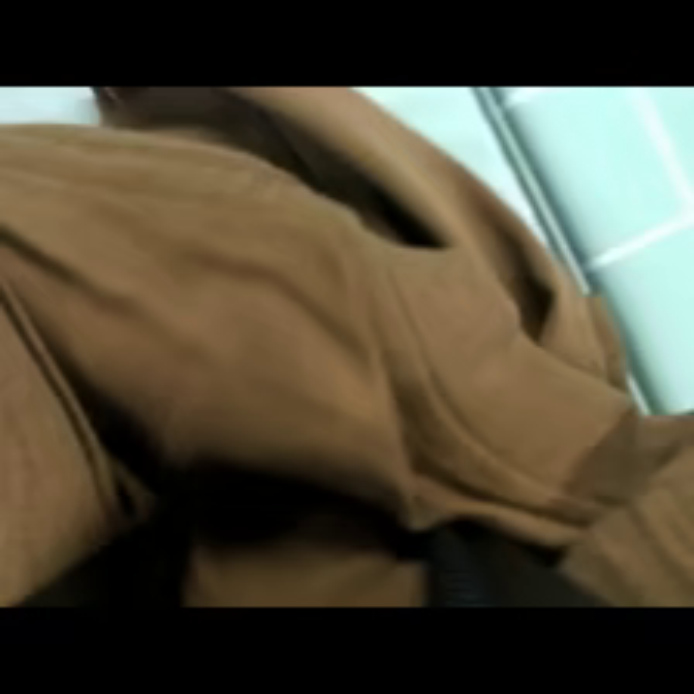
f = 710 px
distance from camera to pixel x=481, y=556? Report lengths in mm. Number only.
158
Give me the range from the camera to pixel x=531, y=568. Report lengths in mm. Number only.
149
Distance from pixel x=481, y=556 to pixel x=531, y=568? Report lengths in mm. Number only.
12
